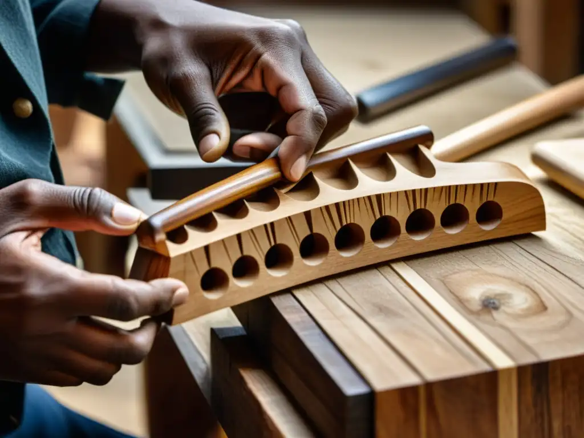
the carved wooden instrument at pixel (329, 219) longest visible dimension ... 25cm
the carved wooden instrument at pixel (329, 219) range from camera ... 72cm
